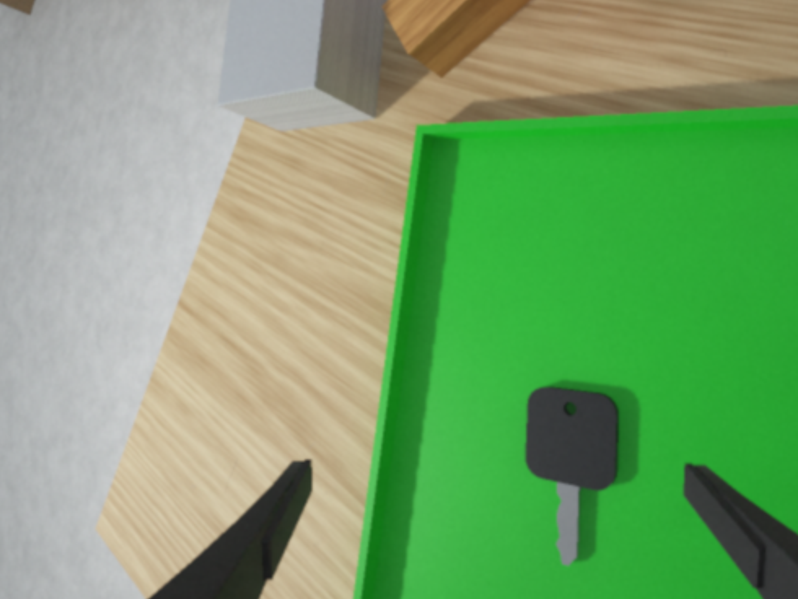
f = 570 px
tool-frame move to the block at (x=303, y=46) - left by 0.06 m, up by 0.11 m and forward by 0.09 m
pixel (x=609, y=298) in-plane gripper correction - right by 0.04 m and up by 0.03 m
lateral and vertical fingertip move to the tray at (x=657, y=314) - right by 0.05 m and up by 0.03 m
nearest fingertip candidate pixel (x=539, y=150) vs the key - the key
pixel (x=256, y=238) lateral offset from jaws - left by 0.10 m
